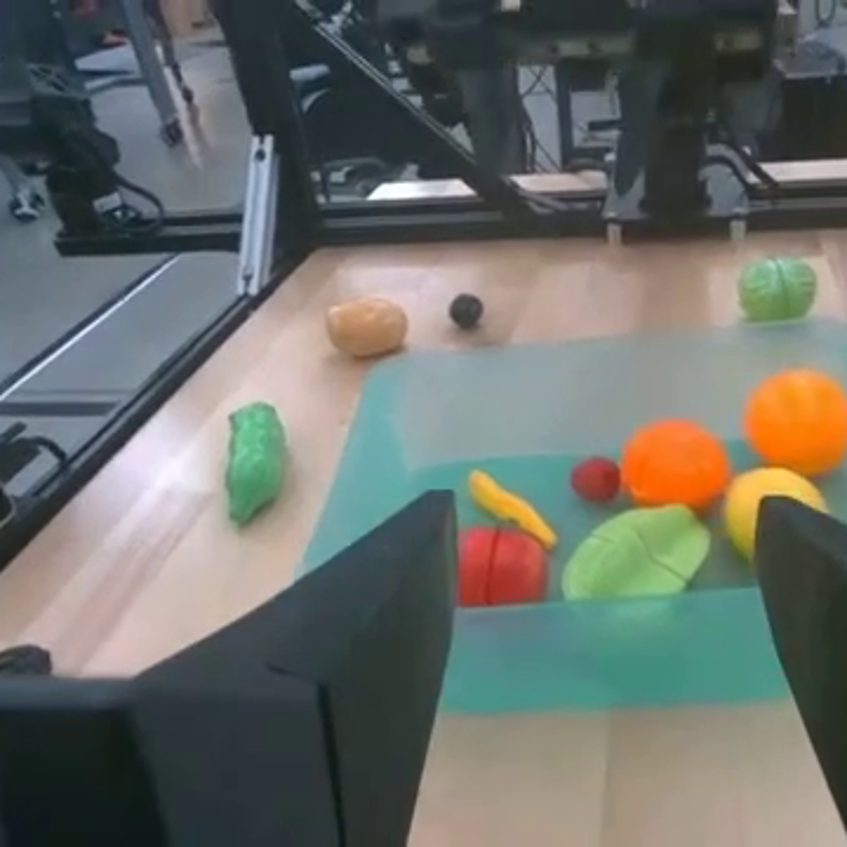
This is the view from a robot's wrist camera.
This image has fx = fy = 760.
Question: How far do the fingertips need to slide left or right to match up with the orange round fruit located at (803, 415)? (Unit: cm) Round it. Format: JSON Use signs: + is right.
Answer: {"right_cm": 12}

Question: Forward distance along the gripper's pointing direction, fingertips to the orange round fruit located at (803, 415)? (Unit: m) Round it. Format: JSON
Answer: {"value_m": 0.25}

